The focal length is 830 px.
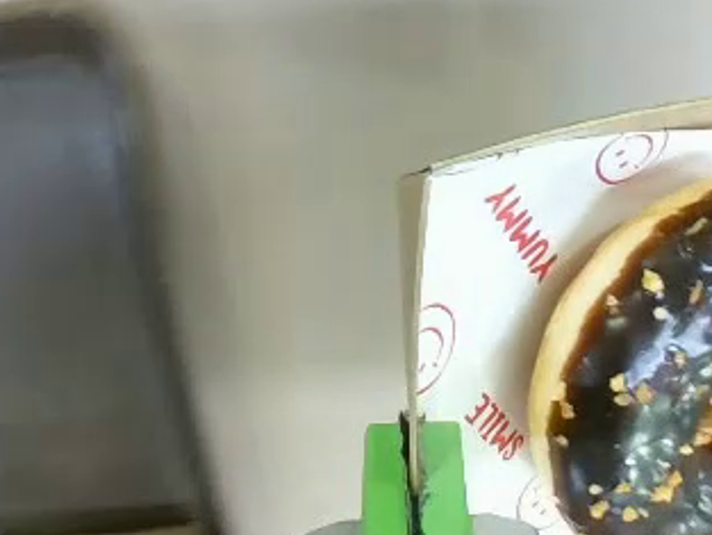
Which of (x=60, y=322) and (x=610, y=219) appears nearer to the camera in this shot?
(x=610, y=219)

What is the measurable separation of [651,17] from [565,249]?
0.652 ft

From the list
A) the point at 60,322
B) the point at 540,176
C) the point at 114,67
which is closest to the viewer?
the point at 540,176

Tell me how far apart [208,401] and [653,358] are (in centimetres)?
24.0

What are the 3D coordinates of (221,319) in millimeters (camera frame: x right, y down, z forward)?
(-57, 22, 343)

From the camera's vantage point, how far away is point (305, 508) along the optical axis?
1.226 feet

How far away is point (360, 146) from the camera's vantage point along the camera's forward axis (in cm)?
32.2

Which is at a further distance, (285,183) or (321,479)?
(321,479)

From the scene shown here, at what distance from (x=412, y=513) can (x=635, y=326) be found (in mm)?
60

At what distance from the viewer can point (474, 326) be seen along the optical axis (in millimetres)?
157

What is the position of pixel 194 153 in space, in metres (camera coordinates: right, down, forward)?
(-0.065, -0.044, 0.321)

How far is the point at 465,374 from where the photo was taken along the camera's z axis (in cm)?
16.1

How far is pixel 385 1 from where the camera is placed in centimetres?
30.5

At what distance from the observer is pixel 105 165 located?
0.318 meters

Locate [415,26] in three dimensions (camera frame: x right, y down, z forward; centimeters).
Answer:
(2.2, -9.3, 30.8)

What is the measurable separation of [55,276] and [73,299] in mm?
12

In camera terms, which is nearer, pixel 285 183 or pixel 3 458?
pixel 285 183

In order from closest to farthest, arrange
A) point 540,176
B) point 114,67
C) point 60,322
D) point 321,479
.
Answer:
point 540,176 < point 114,67 < point 60,322 < point 321,479

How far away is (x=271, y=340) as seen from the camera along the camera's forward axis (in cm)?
34.7

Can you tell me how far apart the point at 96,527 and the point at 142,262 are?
0.448 feet

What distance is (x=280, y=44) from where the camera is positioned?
0.309 meters

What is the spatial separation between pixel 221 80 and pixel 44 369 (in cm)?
14.8

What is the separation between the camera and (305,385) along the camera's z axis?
35.4cm
